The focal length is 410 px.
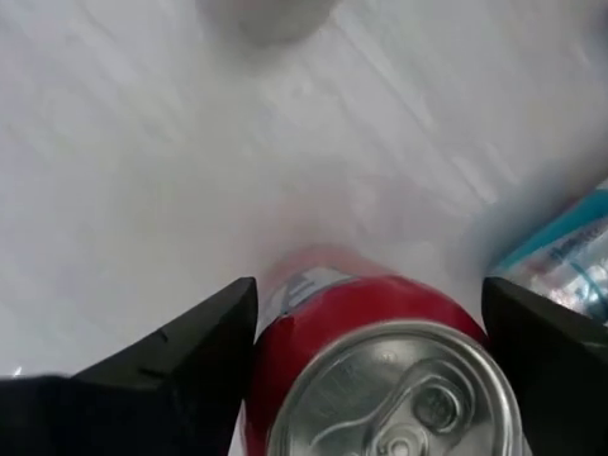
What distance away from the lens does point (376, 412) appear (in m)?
0.09

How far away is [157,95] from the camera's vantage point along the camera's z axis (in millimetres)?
182

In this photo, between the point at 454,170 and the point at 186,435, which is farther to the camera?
the point at 454,170

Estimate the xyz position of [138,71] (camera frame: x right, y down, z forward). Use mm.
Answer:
(-69, -66, 179)

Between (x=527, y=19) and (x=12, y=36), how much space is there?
0.23 metres

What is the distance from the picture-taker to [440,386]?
87 millimetres

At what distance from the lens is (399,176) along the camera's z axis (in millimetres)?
203

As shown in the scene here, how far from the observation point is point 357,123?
0.638 feet

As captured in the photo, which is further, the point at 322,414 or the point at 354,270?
the point at 354,270

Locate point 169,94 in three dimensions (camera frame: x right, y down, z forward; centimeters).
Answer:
(-5.8, -5.8, 18.2)

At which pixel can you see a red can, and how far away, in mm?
(378, 369), 87 mm

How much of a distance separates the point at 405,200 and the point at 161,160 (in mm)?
117

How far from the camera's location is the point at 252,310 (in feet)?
0.28

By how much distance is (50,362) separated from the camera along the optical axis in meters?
0.20

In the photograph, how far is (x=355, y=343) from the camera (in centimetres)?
8.6

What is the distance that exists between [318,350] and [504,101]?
0.18m

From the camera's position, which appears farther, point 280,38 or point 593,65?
point 593,65

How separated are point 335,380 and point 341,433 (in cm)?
1.2
